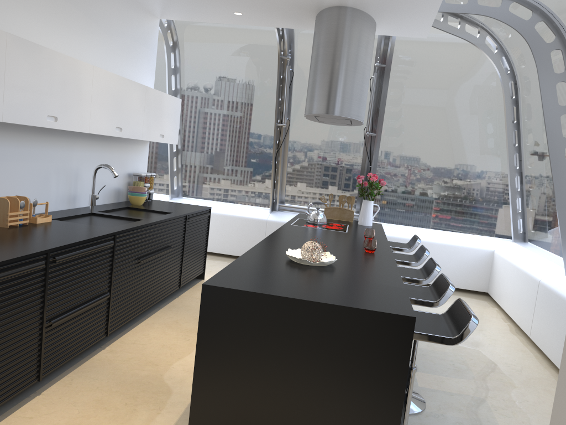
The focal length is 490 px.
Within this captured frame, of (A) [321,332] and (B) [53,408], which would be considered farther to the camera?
(B) [53,408]

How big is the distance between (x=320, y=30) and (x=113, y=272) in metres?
2.84

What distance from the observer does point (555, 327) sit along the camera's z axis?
4173 mm

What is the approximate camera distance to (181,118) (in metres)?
7.14

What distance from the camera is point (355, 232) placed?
488 centimetres

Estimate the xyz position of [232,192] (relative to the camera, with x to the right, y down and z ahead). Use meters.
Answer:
(-0.76, -0.30, 7.42)

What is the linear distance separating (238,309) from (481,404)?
204 cm

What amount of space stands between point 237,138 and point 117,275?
12.7 ft

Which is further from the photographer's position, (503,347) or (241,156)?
(241,156)

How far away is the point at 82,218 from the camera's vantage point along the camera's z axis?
3930mm

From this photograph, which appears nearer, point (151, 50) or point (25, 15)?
point (25, 15)

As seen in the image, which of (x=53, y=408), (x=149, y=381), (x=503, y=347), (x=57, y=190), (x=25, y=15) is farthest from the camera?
(x=503, y=347)

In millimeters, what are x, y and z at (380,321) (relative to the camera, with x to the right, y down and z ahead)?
(444, 495, 2233)

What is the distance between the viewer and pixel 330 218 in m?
5.82

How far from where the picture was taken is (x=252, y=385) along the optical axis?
7.73 ft

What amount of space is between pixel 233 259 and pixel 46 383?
13.6 feet

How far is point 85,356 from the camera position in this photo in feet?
11.0

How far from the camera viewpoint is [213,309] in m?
2.35

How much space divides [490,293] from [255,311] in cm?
495

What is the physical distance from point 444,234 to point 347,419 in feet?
16.1

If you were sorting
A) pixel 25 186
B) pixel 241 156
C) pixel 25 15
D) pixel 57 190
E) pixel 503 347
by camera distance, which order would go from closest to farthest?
1. pixel 25 15
2. pixel 25 186
3. pixel 57 190
4. pixel 503 347
5. pixel 241 156

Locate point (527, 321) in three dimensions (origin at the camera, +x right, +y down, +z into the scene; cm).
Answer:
(243, 109, 488)

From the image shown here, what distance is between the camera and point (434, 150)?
664 cm
